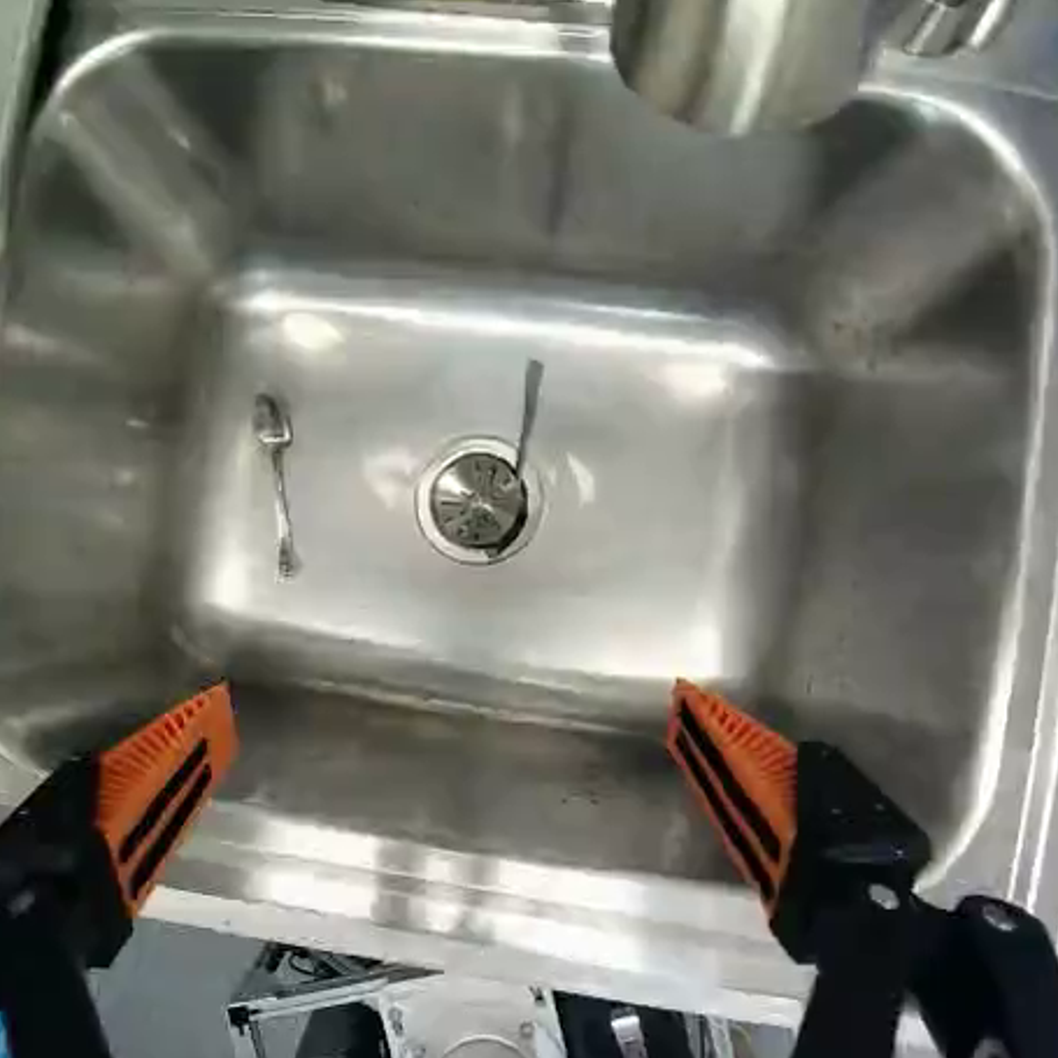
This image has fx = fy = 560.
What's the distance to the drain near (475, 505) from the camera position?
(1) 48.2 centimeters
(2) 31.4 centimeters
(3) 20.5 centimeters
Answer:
1
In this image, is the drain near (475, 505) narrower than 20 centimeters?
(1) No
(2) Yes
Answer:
2
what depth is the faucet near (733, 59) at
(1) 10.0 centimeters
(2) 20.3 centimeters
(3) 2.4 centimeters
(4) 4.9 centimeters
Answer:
1
